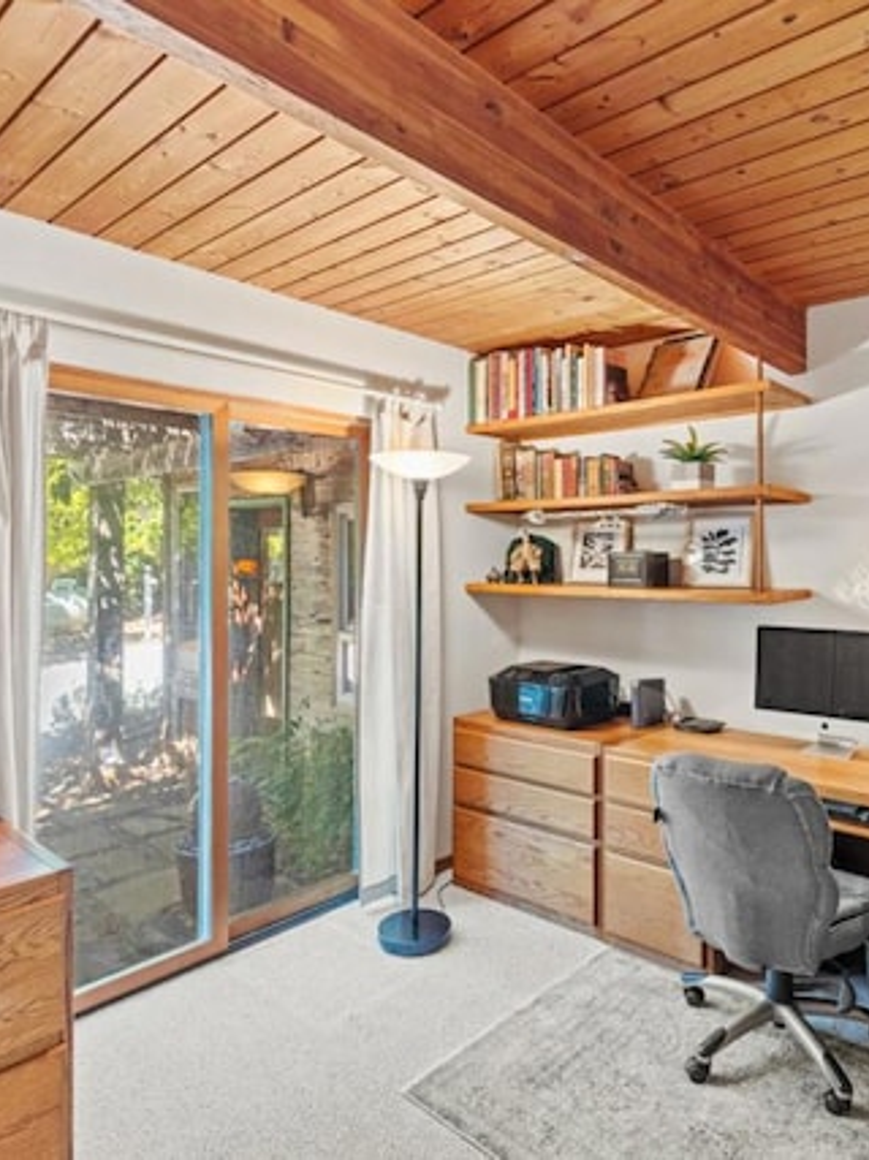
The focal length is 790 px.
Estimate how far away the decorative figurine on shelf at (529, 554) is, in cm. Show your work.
Edge pixels: (504, 559), (561, 559)
Actual span ~ 26.4 cm
Span in pixels = 561 - 504 = 57 px
Distance from the camera = focal length * actual span / span in pixels = 790 * 26.4 / 57 = 365.9 cm
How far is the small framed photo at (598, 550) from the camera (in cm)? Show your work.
Edge pixels: (603, 515), (602, 584)
Actual span ~ 31.2 cm
Span in pixels = sqrt((603 - 602)**2 + (584 - 515)**2) = 69 px
Distance from the camera = focal length * actual span / span in pixels = 790 * 31.2 / 69 = 357.2 cm
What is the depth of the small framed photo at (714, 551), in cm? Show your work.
Edge pixels: (718, 516), (718, 586)
Actual span ~ 28.5 cm
Span in pixels = 586 - 516 = 70 px
Distance from the camera = focal length * actual span / span in pixels = 790 * 28.5 / 70 = 321.6 cm
